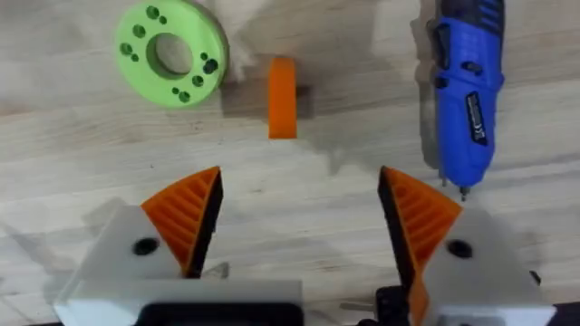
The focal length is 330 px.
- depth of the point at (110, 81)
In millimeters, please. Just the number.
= 300
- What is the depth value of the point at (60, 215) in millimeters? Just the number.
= 369
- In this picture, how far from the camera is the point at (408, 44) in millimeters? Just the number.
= 289
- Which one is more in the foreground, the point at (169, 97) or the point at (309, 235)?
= point at (169, 97)
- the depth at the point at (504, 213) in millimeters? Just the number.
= 374
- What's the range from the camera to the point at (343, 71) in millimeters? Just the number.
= 299
